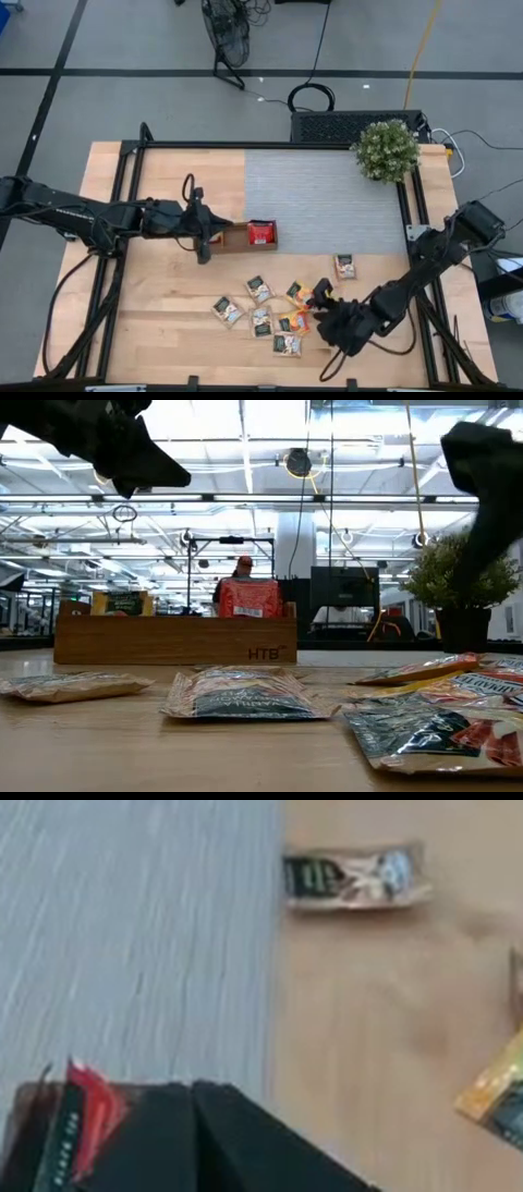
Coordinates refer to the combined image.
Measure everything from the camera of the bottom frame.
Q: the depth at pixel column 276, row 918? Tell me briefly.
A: Around 44.6 centimeters.
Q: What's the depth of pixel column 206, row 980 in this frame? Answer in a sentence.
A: I'd say 41.0 centimeters.
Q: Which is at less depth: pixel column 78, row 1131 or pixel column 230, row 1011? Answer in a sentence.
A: Pixel column 78, row 1131 is closer.
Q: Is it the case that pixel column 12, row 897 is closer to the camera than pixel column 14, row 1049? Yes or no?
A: no
